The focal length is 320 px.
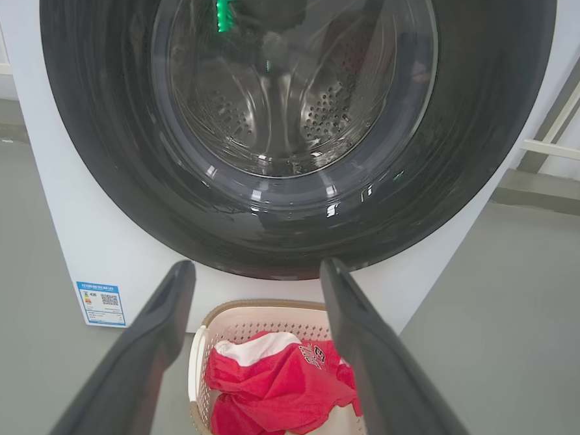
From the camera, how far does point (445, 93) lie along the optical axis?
39.0cm

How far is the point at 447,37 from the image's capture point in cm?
36.1

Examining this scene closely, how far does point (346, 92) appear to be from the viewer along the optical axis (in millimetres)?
413

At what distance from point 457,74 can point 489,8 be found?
6.5 cm

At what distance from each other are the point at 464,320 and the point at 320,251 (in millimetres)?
618

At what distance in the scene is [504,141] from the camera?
37.6 centimetres

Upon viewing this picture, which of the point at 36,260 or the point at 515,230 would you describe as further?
the point at 515,230

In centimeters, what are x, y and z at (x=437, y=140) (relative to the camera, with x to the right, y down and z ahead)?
(18.2, -9.5, 41.5)

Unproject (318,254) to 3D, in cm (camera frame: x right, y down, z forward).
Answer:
(4.1, 5.4, 46.2)

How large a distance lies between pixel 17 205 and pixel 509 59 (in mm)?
982

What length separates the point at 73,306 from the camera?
55.1 centimetres

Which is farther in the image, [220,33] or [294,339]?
[294,339]

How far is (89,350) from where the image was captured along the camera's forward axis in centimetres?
49.6

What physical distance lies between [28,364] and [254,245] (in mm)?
422

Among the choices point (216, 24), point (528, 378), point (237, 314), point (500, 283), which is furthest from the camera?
point (500, 283)

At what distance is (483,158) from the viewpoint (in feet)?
1.298

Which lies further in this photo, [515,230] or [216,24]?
[515,230]

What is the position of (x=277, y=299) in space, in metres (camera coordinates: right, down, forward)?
(-0.022, 0.144, 0.546)

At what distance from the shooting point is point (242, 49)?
0.375m

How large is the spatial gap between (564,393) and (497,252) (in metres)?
0.561

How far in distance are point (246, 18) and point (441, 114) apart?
0.255 meters

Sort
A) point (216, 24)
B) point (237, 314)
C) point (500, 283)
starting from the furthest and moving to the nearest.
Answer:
point (500, 283), point (237, 314), point (216, 24)

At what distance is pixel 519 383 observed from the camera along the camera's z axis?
738 millimetres
